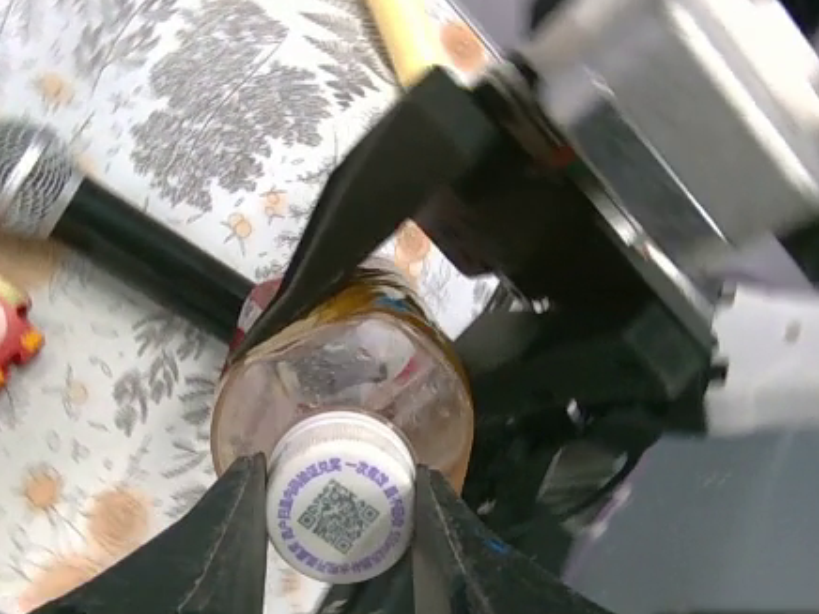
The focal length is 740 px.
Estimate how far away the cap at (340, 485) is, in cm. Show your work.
Actual size ≈ 3.3 cm
Edges: (335, 583), (345, 412)
Size in the image = sqrt((345 - 335)^2 + (583 - 412)^2) = 171 px
Depth = focal length * actual size / size in the image = 740 * 3.3 / 171 = 14.3 cm
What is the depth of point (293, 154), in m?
0.448
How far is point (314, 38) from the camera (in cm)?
47.5
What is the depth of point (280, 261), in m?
0.429
